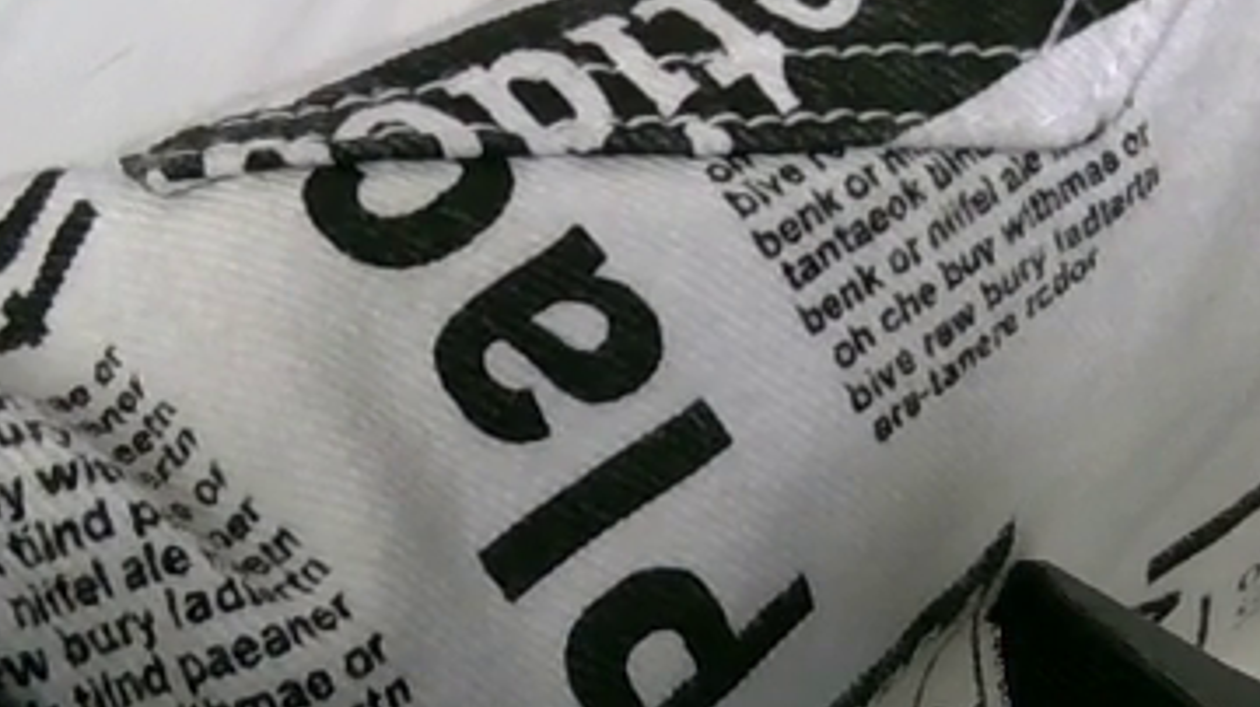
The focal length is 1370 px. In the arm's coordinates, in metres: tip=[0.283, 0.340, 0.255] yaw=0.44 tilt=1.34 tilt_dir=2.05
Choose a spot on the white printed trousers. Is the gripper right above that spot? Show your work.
White printed trousers: pixel (565, 281)
Going straight down, the gripper lands at: (634, 583)
Offset right in the picture ~ 0.005 m (measured parallel to the ground, though from here the point appears left of the landing spot)
Offset up in the picture ~ 0.009 m
Picture right, in the arm's axes = (cos(yaw), sin(yaw)) = (cos(0.44), sin(0.44)) = (0.905, 0.426)
Picture up, in the arm's axes = (-sin(yaw), cos(yaw)) = (-0.426, 0.905)
Move = offset right * picture right + offset up * picture up = 0.005 * (0.905, 0.426) + 0.009 * (-0.426, 0.905) = (0.001, 0.010) m
Goal = tip + move = (0.283, 0.340) + (0.001, 0.010) = (0.284, 0.350) m
Distance to move = sqrt(0.001**2 + 0.010**2) = 0.010 m
Lined up (within 0.02 m)? 0.010 < 0.02, so yes
